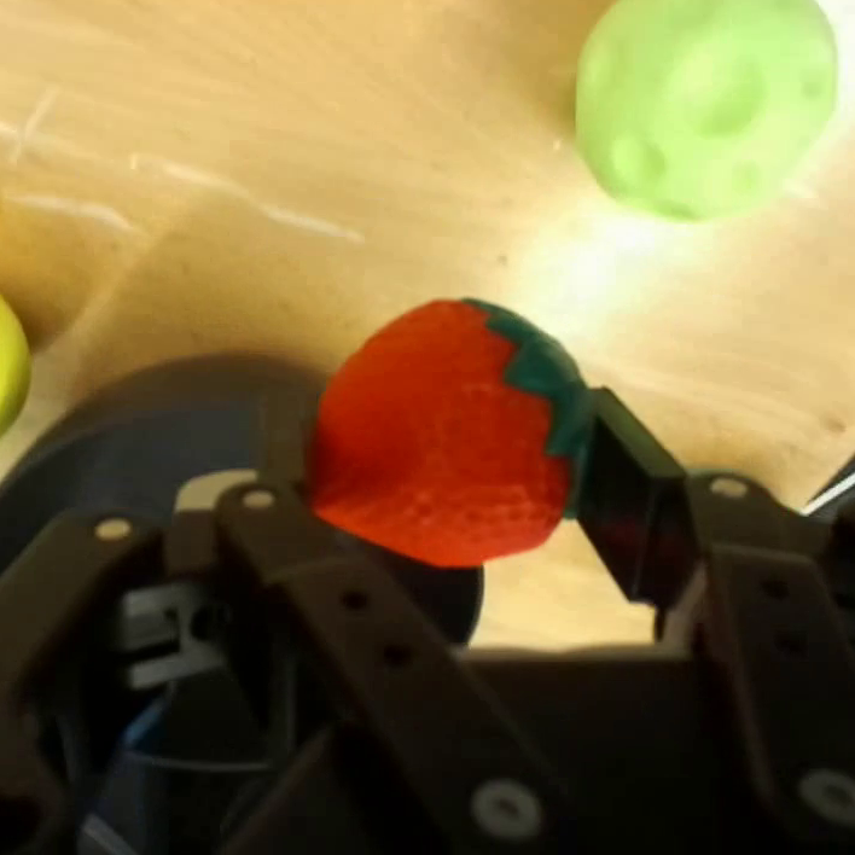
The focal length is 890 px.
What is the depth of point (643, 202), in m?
0.23
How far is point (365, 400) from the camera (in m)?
0.15
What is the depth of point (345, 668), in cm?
8.3
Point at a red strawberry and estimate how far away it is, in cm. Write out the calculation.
Position in the image: (454, 409)
Edges: (411, 555), (491, 307)
Apparent span = sqrt((491 - 411)^2 + (555 - 307)^2) = 261 px
Real span: about 4.5 cm
Depth = focal length * real span / apparent span = 890 * 4.5 / 261 = 15.3 cm
